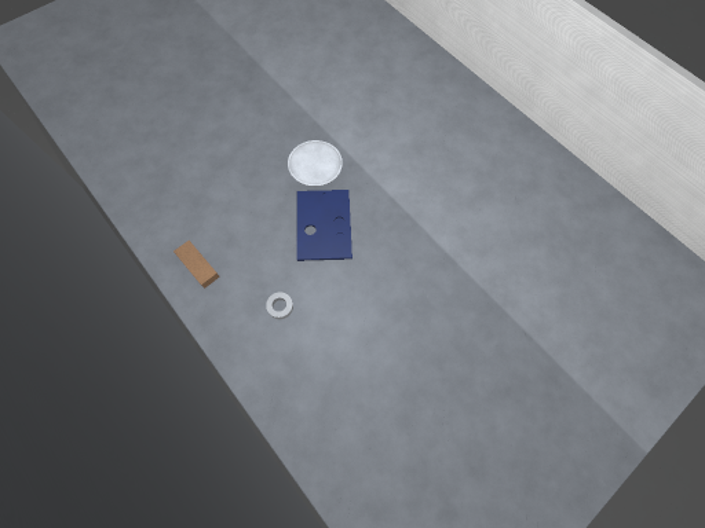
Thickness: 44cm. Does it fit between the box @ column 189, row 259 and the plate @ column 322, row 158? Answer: No
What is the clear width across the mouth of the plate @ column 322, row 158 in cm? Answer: 13cm
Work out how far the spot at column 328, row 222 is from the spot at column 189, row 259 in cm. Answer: 33cm
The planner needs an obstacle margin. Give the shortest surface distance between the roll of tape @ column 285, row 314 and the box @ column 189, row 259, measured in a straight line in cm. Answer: 13cm
